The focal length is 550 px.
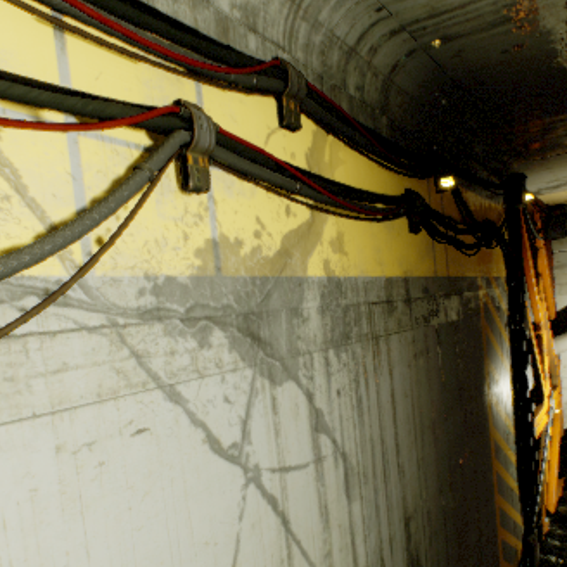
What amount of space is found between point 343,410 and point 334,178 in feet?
5.32

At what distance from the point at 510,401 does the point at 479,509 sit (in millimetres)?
2452

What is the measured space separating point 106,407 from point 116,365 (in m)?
0.17

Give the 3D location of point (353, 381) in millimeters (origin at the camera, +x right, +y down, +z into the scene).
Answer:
(511, 718, 3906)

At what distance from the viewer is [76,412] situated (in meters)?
2.04

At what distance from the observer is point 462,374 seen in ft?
20.4

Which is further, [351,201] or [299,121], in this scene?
[351,201]

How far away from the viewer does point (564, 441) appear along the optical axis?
13.5m

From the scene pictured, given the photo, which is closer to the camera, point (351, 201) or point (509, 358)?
point (351, 201)

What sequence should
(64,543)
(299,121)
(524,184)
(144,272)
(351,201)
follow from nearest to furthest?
(64,543) < (144,272) < (299,121) < (351,201) < (524,184)

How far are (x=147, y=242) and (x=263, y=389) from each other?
1.05 m

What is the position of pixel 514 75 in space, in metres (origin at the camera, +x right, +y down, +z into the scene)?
(2.18, -1.92, 5.32)

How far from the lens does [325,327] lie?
3.65 m

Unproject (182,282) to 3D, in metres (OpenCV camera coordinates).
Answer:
(-0.46, 0.01, 2.59)

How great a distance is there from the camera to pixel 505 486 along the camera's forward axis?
299 inches

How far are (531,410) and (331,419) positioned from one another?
25.4ft

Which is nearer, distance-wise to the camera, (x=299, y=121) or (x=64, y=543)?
(x=64, y=543)

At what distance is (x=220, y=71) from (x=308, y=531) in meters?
2.59

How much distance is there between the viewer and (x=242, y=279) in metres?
2.97

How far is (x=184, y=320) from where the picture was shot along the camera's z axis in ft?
8.41

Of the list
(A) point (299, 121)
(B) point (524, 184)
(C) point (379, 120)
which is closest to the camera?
(A) point (299, 121)

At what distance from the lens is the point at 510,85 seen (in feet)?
18.3

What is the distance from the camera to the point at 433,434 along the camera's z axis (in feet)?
17.1
